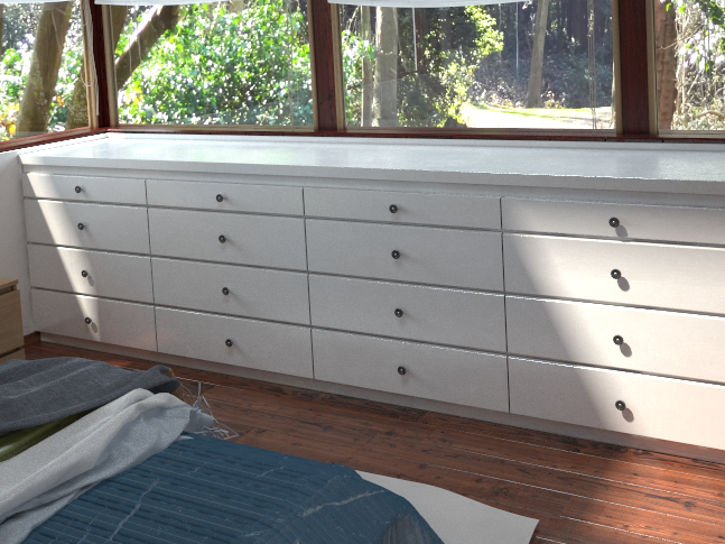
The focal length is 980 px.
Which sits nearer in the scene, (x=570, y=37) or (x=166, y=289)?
(x=570, y=37)

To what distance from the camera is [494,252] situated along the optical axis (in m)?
3.36

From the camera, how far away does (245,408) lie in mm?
3762

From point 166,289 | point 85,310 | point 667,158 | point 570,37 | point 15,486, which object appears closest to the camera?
point 15,486

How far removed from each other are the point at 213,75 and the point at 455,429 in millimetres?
2097

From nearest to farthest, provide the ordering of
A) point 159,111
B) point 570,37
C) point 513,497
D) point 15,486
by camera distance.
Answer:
1. point 15,486
2. point 513,497
3. point 570,37
4. point 159,111

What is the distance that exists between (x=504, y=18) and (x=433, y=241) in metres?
1.04

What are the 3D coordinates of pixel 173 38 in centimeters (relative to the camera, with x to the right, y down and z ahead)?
(-93, -114, 468)

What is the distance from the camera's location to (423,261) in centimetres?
350

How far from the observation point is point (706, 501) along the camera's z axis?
9.84 feet

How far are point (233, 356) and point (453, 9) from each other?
1.67m

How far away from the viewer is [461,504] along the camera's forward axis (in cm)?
300

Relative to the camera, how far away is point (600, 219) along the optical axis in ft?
10.4

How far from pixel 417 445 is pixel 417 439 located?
0.05m

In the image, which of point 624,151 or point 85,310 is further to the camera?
point 85,310

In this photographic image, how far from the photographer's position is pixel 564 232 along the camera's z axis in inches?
127

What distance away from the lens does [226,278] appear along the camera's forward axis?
3.95 metres

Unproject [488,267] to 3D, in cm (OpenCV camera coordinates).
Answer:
(42, -2, 339)

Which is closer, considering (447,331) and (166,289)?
(447,331)

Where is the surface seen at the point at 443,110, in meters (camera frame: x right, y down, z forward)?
(0.34, -0.68, 4.09)

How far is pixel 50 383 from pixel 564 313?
1.62 meters

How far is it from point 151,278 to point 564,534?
2.04 metres

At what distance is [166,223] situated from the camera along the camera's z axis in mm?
4036
